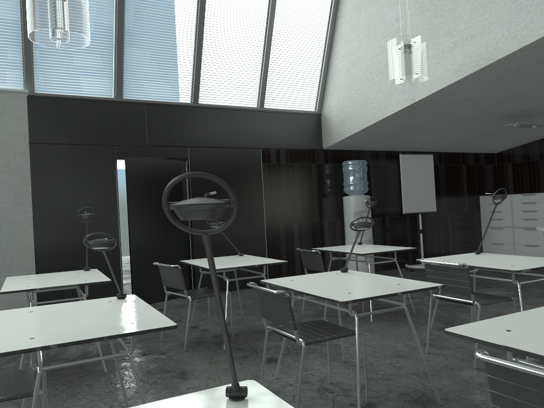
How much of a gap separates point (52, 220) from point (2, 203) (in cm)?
57

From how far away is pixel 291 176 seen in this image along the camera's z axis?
6962mm

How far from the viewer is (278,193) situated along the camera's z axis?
22.5 feet

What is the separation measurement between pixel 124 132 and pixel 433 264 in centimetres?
412

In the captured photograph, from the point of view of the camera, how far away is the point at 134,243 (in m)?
5.67

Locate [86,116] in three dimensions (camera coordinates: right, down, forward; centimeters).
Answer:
(-223, -105, 567)

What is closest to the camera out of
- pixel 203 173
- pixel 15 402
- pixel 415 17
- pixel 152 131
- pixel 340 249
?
pixel 203 173

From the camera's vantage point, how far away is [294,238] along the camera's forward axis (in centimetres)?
695

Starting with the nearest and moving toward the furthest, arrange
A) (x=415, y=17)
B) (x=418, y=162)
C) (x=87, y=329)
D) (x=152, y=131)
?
(x=87, y=329)
(x=415, y=17)
(x=152, y=131)
(x=418, y=162)

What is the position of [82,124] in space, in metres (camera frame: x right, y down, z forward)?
(-2.27, -0.95, 5.64)

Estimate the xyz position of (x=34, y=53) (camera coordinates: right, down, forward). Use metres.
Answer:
(-2.70, -1.71, 5.35)

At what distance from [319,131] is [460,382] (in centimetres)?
489

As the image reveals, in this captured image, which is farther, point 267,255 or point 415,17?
point 267,255

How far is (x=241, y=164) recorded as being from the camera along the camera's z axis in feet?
21.7

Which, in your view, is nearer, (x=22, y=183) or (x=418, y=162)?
(x=22, y=183)

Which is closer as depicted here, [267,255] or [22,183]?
[22,183]

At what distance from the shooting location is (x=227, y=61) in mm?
6409

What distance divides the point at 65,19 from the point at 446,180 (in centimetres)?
716

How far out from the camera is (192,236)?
247 inches

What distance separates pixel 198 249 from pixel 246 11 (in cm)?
327

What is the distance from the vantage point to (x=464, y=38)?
4941 millimetres

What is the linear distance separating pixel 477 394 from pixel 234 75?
502 centimetres

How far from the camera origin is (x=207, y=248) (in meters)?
0.97
